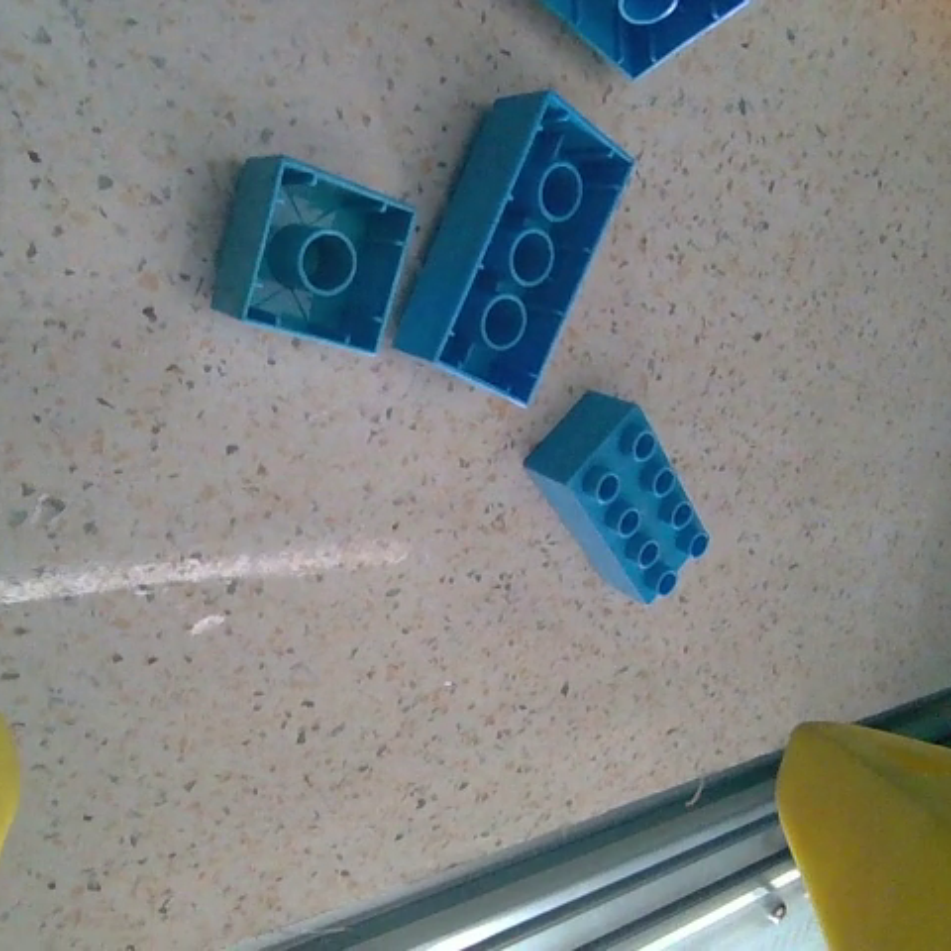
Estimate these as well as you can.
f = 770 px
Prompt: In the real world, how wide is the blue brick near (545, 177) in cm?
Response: It measures about 3.6 cm.

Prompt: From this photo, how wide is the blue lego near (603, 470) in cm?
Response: Looks like 3.4 cm.

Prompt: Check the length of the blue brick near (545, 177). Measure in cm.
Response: About 6.3 cm, I think.

